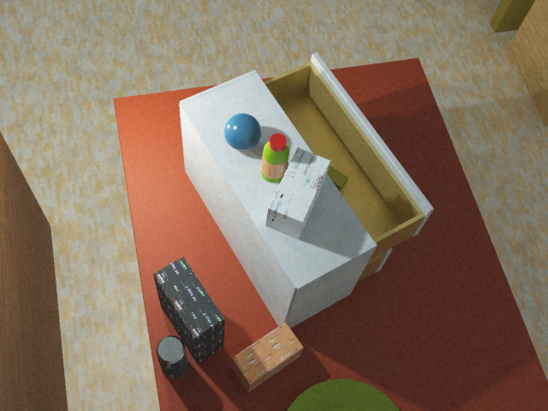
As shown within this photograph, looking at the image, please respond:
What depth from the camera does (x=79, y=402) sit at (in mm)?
1921

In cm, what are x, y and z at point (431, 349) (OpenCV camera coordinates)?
(33.3, 30.6, 140.0)

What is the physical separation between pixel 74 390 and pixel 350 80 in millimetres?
1176

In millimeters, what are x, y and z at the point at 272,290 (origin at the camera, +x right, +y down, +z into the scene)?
(-2, 167, 1303)

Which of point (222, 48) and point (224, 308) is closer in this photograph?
point (224, 308)

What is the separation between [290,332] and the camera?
1317mm

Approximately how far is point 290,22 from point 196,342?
1.730 m

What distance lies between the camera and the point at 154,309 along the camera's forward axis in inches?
54.87

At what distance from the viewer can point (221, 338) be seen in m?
1.297

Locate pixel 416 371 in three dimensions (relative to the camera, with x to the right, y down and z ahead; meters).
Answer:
(0.297, 0.345, 1.377)

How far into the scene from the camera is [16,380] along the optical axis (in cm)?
140.0

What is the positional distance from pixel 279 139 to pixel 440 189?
580mm

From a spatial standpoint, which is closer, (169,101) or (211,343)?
(211,343)

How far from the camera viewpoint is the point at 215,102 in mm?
1314

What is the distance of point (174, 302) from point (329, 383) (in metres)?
0.370

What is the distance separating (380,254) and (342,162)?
0.215 m

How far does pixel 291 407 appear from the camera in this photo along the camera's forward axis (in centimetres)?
131.0

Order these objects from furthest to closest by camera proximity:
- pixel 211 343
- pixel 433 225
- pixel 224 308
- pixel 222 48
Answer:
pixel 222 48 > pixel 433 225 > pixel 224 308 > pixel 211 343

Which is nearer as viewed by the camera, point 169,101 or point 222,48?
point 169,101

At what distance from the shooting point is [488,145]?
243.3cm

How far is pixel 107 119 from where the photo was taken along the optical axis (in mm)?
2355

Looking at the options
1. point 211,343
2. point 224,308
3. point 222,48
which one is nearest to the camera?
point 211,343

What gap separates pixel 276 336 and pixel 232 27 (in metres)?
1.598
